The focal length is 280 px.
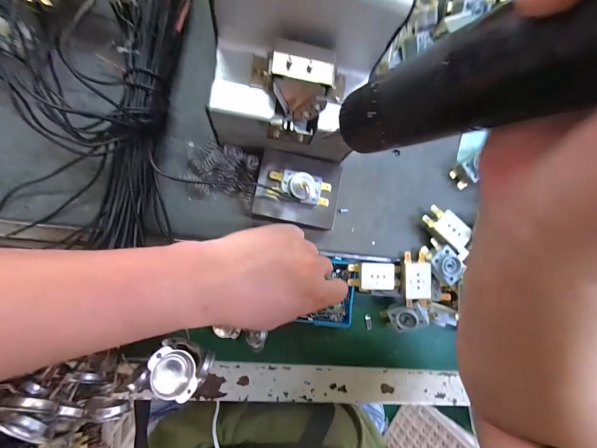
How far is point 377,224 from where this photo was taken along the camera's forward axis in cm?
31.0

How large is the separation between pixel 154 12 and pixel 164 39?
2.2 cm

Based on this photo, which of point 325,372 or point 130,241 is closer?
point 130,241

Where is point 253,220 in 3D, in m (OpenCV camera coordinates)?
(-0.047, -0.004, 0.289)

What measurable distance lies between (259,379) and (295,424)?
65mm

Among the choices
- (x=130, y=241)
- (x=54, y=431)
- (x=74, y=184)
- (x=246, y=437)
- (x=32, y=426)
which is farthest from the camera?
(x=54, y=431)

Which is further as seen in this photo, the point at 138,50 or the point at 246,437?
the point at 246,437

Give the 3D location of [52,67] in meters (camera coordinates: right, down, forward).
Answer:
(-0.213, -0.136, 0.244)

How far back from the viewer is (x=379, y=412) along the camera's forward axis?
0.437 m

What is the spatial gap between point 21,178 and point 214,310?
0.778 feet

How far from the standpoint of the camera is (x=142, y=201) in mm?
246

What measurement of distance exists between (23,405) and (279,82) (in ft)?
0.821

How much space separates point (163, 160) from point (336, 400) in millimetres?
314

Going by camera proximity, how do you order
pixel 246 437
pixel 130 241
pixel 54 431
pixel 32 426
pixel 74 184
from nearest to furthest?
pixel 32 426, pixel 130 241, pixel 74 184, pixel 246 437, pixel 54 431

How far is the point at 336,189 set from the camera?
280 millimetres

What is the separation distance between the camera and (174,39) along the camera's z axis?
27.7cm

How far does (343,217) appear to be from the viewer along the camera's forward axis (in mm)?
305

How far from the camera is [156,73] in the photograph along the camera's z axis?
25.8 cm

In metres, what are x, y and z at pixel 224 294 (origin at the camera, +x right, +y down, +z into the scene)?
(-0.048, 0.046, 0.183)

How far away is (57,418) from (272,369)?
0.184m

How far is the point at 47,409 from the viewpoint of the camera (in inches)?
6.41

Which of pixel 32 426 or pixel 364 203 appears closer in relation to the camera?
pixel 32 426

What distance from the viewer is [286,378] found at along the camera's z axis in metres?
0.310
